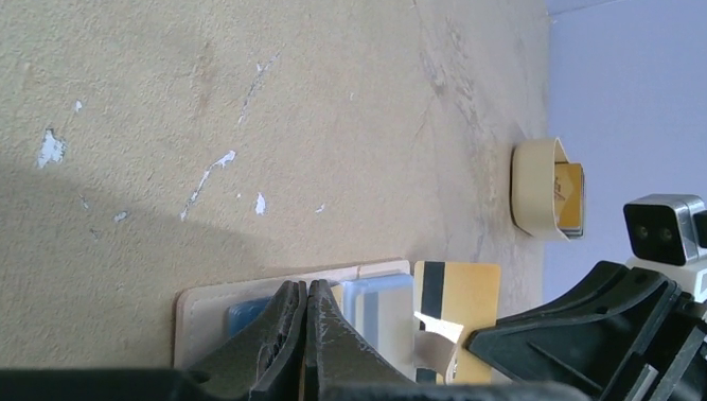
Query: Please tell me the depth of point (342, 46) as seen from the camera. In centimeters, please.
Result: 20.9
Query: Please tell me the depth of point (96, 284) as seen from the camera. In centimeters, please.
Result: 10.8
Query: Please tell me the depth of point (42, 123) as seen from the camera. In centimeters, please.
Result: 9.8
Query: Please tell me the depth of point (215, 182) as seen from the camera. In centimeters, please.
Result: 14.1
